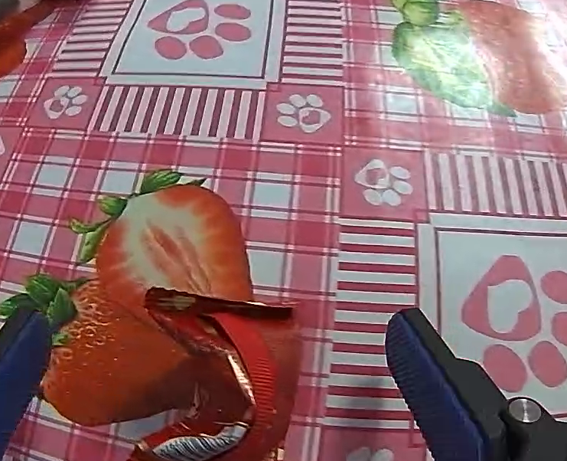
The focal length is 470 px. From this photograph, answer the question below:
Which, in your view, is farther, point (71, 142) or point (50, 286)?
point (71, 142)

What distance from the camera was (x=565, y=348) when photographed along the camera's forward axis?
12.8 cm

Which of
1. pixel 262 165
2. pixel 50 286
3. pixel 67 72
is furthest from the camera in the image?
pixel 67 72

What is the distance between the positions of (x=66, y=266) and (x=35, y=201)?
31 mm

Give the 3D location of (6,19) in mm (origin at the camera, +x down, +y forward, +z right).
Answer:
(-102, 186, -134)

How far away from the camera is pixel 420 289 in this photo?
0.140 m

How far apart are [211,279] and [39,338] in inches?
2.25

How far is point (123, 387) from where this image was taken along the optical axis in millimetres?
126

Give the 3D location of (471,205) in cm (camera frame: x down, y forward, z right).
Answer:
(-0.7, 15.2, 6.4)

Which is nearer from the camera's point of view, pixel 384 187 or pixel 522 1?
pixel 384 187

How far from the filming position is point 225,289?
0.460 feet

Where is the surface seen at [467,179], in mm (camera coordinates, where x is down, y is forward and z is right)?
(-16, 157, 65)

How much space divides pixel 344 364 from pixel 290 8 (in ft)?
0.506

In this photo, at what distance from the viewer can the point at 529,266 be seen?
14.1 cm

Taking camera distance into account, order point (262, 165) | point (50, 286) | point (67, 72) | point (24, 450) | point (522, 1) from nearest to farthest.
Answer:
point (24, 450) < point (50, 286) < point (262, 165) < point (67, 72) < point (522, 1)

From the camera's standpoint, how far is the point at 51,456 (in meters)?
0.115

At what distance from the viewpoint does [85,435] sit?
119 mm

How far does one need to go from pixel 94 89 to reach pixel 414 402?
0.538 feet

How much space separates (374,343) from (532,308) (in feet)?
0.176

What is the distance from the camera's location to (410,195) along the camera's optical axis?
15.4 centimetres

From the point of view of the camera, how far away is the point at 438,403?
88 mm

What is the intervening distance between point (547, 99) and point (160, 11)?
179 millimetres

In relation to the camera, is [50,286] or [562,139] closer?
[50,286]
